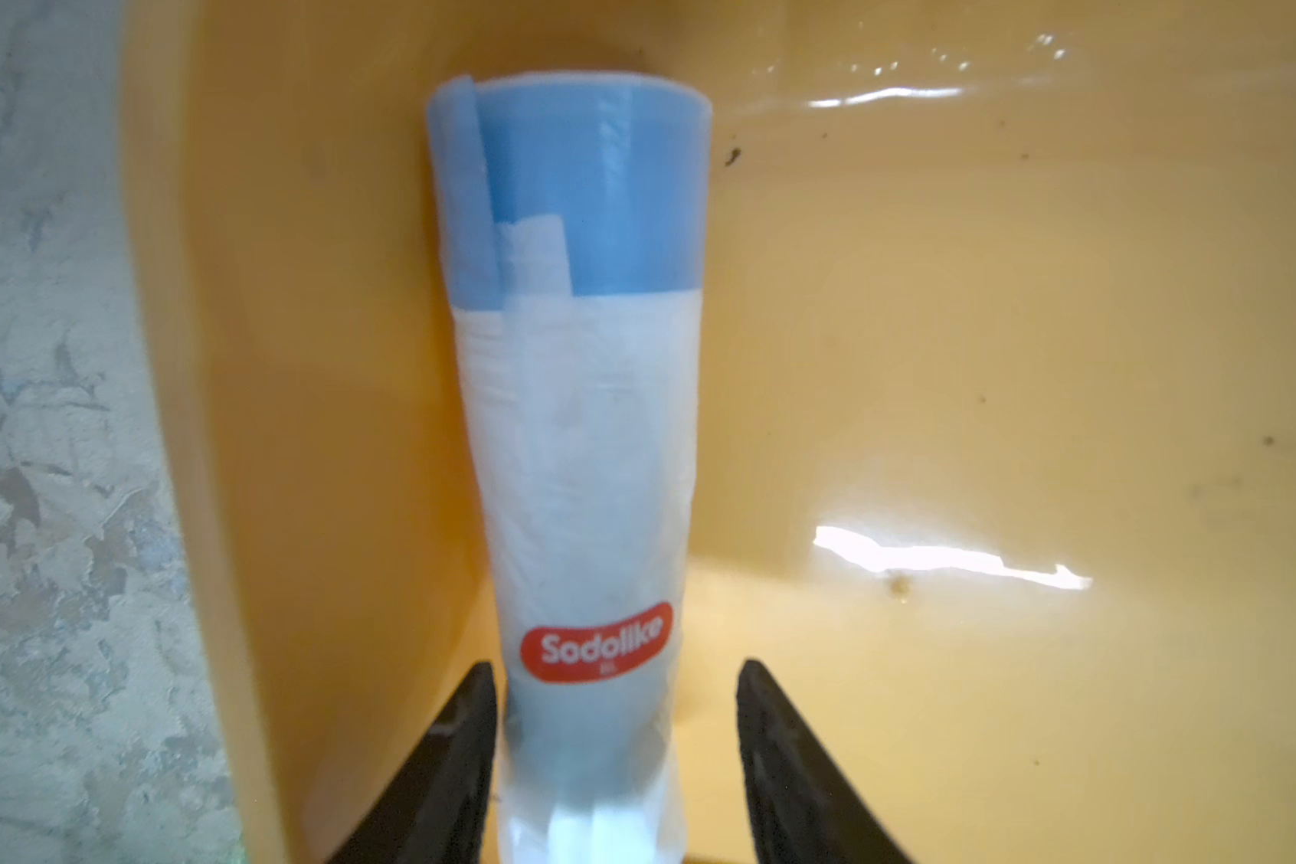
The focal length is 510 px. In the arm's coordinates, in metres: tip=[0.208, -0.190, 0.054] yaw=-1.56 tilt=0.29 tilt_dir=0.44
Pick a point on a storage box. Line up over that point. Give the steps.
Storage box: at (1024, 345)
Where the gripper would land: (619, 680)
Error right in the image ≈ 0.082 m
Error up in the image ≈ 0.055 m
Image right, in the arm's axes = (cos(yaw), sin(yaw)) = (cos(-1.56), sin(-1.56)) = (0.011, -1.000)
Image up, in the arm's axes = (-sin(yaw), cos(yaw)) = (1.000, 0.011)
Move = error right × image right + error up × image up = 0.082 × (0.011, -1.000) + 0.055 × (1.000, 0.011) = (0.056, -0.081) m
Target = tip + move = (0.208, -0.190) + (0.056, -0.081) = (0.264, -0.271) m
Distance to move = √(0.056² + (-0.081)²) = 0.098 m
Already lined up (within 0.02 m)? 0.098 ≥ 0.02, so no
